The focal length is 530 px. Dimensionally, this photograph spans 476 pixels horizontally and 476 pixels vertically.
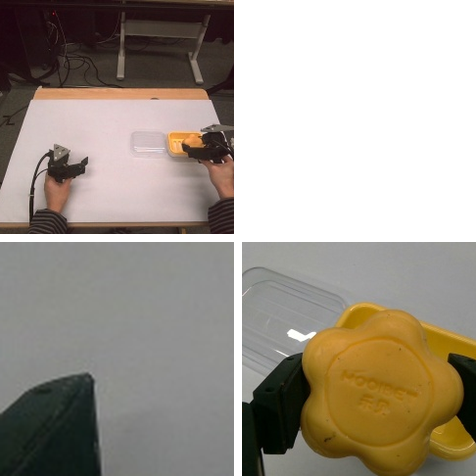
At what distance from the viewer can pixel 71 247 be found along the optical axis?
0.717ft

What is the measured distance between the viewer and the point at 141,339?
185mm

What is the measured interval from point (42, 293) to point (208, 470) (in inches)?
3.63

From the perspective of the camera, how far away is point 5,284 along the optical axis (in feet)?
0.678

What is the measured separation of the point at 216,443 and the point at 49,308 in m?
0.079

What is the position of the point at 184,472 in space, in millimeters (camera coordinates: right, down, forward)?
(20, 33, 151)

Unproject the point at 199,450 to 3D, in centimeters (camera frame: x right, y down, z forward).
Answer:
(2.5, 2.7, 15.5)

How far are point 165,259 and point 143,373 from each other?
5.8 cm

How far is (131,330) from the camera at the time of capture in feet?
0.616

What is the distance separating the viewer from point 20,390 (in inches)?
6.82

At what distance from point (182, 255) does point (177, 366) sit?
2.25 inches

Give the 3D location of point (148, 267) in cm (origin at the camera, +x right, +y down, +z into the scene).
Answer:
(1.3, -3.6, 20.9)

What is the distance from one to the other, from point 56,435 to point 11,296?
129 mm

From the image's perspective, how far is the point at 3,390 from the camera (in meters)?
0.173

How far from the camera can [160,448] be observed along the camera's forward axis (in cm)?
15.7

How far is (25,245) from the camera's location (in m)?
0.222

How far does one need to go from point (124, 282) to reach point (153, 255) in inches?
0.74

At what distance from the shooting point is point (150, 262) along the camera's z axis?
21.0cm
